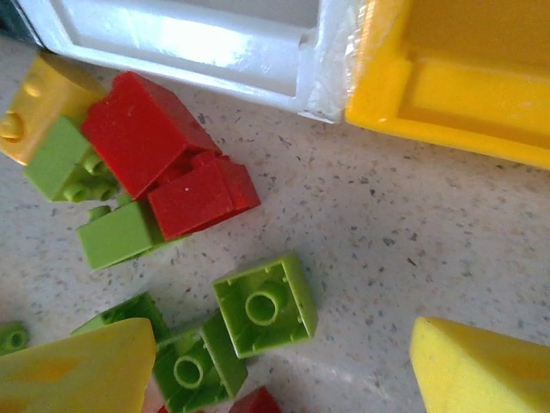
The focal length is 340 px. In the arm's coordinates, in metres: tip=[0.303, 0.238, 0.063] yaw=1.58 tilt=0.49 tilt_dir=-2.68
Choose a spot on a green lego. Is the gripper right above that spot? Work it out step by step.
Green lego: at (266, 303)
Spot straight below the gripper: (301, 300)
Error right in the picture ~ -0.015 m
Error up in the picture ~ -0.004 m
Picture right, in the arm's axes = (cos(yaw), sin(yaw)) = (cos(1.58), sin(1.58)) = (-0.009, 1.000)
Picture up, in the arm's axes = (-sin(yaw), cos(yaw)) = (-1.000, -0.009)
Move = error right * picture right + error up * picture up = -0.015 * (-0.009, 1.000) + (-0.004) * (-1.000, -0.009) = (0.004, -0.015) m
Target = tip + move = (0.303, 0.238) + (0.004, -0.015) = (0.307, 0.223) m
Length of the move = sqrt(0.004**2 + (-0.015)**2) = 0.016 m
Lined up (within 0.02 m)? 0.016 < 0.02, so yes
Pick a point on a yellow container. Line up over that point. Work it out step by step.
Yellow container: at (453, 73)
Spot straight below the gripper: (301, 300)
Error right in the picture ~ 0.046 m
Error up in the picture ~ 0.070 m
Picture right, in the arm's axes = (cos(yaw), sin(yaw)) = (cos(1.58), sin(1.58)) = (-0.009, 1.000)
Picture up, in the arm's axes = (-sin(yaw), cos(yaw)) = (-1.000, -0.009)
Move = error right * picture right + error up * picture up = 0.046 * (-0.009, 1.000) + 0.070 * (-1.000, -0.009) = (-0.070, 0.045) m
Target = tip + move = (0.303, 0.238) + (-0.070, 0.045) = (0.233, 0.283) m
Length of the move = sqrt((-0.070)**2 + 0.045**2) = 0.083 m
Already lined up (within 0.02 m)? 0.083 >= 0.02, so no
